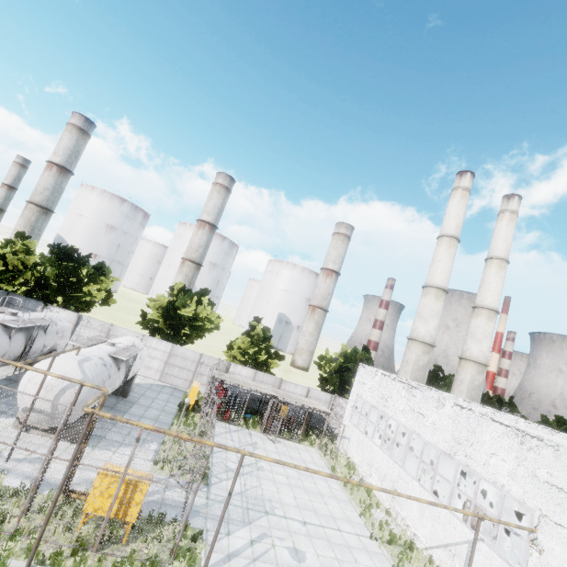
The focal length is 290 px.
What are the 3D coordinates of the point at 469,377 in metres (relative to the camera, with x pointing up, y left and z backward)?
(-10.28, -20.27, -32.23)

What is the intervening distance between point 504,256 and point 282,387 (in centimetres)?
2959

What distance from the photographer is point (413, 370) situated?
30774 mm

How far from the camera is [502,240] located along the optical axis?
114 ft

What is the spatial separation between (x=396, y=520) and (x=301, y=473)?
20.2 ft

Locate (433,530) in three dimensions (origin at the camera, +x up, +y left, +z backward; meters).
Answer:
(-13.02, -7.87, -15.56)

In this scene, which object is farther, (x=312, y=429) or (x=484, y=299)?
(x=484, y=299)

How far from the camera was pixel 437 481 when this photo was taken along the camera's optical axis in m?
22.0

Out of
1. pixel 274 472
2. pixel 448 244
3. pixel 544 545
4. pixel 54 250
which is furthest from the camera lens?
pixel 448 244

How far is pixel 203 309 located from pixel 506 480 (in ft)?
91.4

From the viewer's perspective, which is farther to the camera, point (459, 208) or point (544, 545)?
point (459, 208)

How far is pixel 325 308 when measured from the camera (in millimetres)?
79443

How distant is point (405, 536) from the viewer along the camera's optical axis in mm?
16401

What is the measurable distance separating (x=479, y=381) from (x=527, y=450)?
22210mm

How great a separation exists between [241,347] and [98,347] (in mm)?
15779

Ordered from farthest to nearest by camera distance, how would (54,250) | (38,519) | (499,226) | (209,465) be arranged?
(499,226)
(54,250)
(209,465)
(38,519)

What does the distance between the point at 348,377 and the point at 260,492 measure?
19766 millimetres

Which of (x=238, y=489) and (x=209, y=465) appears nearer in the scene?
(x=238, y=489)

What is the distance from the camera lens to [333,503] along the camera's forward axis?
17.5 m

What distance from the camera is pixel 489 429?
14629mm

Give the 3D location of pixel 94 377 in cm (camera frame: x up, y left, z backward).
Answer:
(-456, 918, -1427)

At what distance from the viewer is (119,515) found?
10.1 m

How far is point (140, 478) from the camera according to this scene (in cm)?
993
